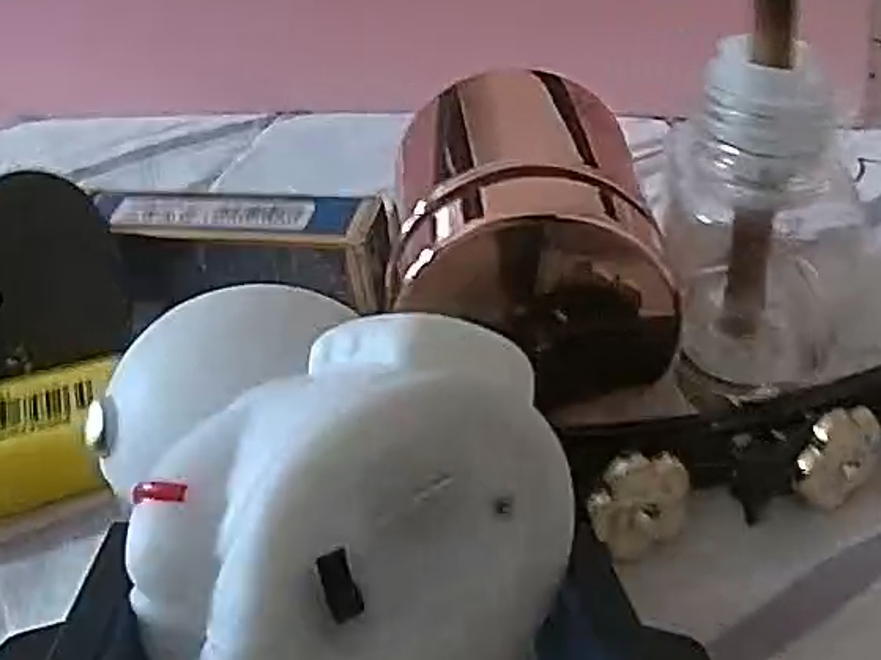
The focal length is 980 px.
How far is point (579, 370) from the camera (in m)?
0.144
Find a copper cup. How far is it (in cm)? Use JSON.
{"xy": [525, 227], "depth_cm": 13.4}
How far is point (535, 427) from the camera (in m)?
0.097
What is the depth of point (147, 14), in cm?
25.8
